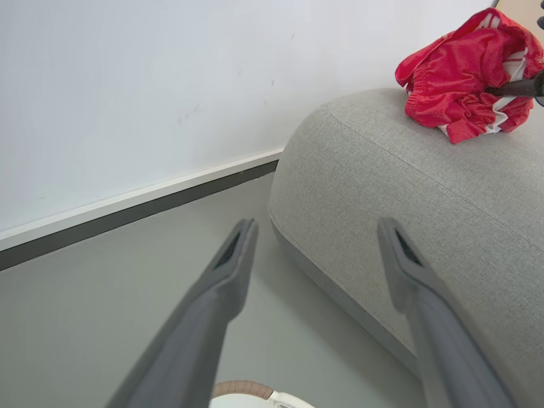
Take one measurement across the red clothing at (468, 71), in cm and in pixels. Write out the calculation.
Physical size ~ 16.4 cm
Edge pixels: (446, 35), (506, 132)
Size in the image = sqrt((506 - 446)**2 + (132 - 35)**2) = 114 px
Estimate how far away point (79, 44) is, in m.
0.365
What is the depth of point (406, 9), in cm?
85.9
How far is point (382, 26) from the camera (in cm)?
82.1
